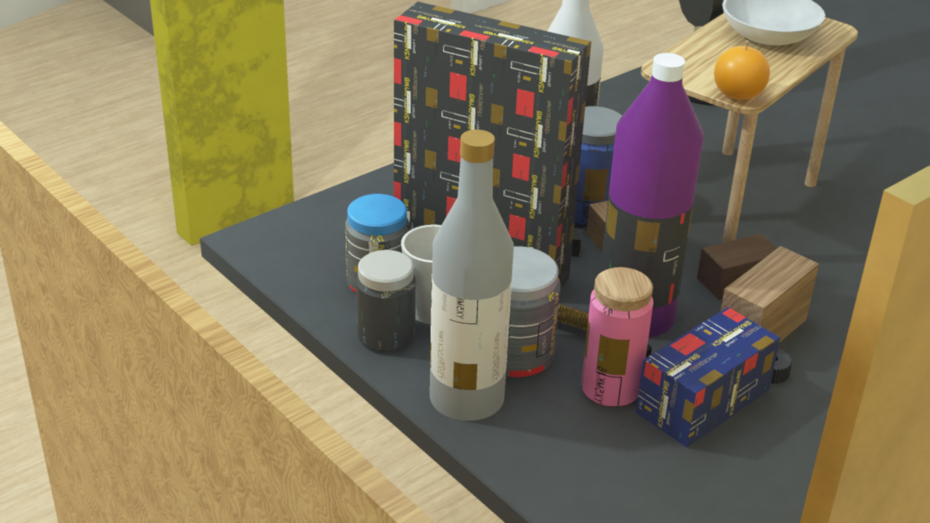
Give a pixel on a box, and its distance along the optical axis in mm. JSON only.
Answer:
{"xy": [706, 375], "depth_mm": 1263}

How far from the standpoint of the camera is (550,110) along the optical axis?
133.9 centimetres

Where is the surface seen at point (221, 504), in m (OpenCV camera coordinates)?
(-0.211, 0.211, 1.140)

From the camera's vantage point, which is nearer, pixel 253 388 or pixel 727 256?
pixel 253 388

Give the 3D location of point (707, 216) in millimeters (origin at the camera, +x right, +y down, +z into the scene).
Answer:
(300, -56, 1627)

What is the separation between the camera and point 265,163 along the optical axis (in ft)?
9.387

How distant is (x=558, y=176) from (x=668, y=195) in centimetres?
12.3

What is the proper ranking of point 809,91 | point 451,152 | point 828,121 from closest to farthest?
point 451,152 < point 828,121 < point 809,91

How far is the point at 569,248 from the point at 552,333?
160 mm

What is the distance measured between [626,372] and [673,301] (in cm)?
15.0

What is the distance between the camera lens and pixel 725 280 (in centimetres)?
146.9

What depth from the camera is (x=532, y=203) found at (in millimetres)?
1410

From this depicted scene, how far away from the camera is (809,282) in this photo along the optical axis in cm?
141.6

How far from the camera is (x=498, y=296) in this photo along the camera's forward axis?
1.228m

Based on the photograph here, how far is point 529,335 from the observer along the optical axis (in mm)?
1325

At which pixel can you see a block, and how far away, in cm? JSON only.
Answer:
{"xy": [731, 261], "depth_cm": 147.0}

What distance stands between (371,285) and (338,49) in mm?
2392

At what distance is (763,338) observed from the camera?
1314mm

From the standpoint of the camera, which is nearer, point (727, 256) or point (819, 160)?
point (727, 256)
